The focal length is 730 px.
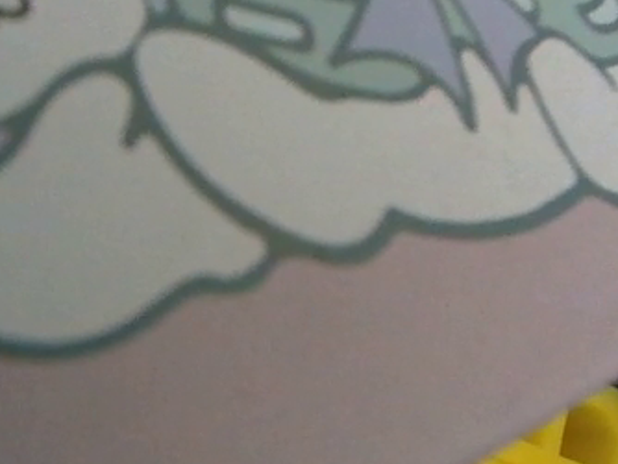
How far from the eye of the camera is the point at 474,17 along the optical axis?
0.061m

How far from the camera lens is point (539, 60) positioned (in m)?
0.064

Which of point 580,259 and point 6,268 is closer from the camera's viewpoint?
point 6,268

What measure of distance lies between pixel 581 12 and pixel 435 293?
0.032m

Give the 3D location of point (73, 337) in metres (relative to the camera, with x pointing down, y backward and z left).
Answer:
(0.006, -0.042, 0.014)

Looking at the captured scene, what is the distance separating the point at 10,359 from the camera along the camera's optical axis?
0.040 metres

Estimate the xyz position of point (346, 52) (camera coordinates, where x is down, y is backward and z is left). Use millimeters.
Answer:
(-13, -54, -3)

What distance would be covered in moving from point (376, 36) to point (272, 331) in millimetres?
24

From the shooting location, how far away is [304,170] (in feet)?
0.167

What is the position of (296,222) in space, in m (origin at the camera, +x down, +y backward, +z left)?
(-0.001, -0.050, 0.001)

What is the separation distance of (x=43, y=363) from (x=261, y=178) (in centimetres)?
1.8

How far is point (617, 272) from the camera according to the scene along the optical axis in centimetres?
6.4

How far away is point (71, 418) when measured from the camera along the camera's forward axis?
0.041 metres

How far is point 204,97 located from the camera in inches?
1.90

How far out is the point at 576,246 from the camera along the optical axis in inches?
2.44

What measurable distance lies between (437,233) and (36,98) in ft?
0.099

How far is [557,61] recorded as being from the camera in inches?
2.55
